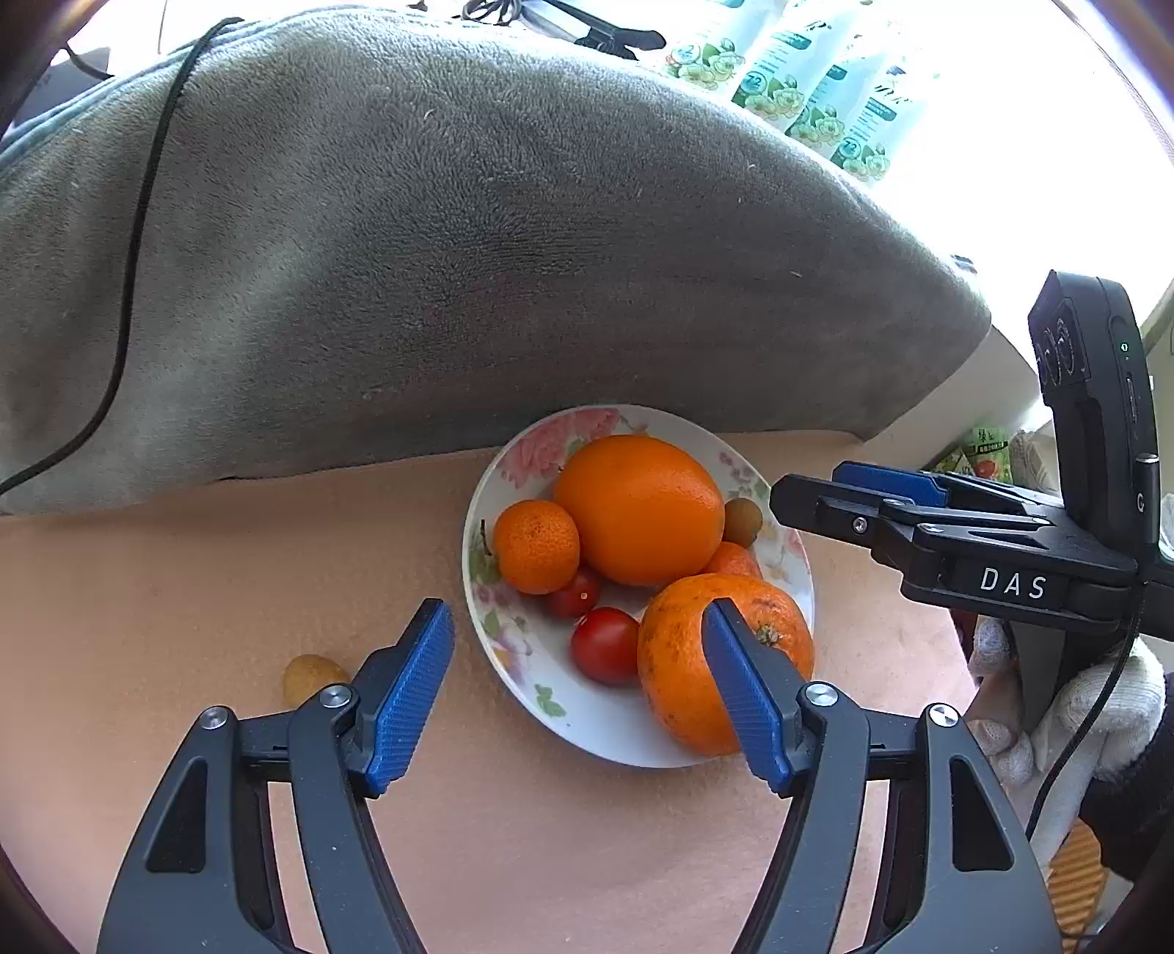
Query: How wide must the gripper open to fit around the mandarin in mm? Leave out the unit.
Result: 33
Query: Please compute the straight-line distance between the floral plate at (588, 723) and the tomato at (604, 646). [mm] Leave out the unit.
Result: 32
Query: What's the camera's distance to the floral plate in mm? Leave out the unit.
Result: 153
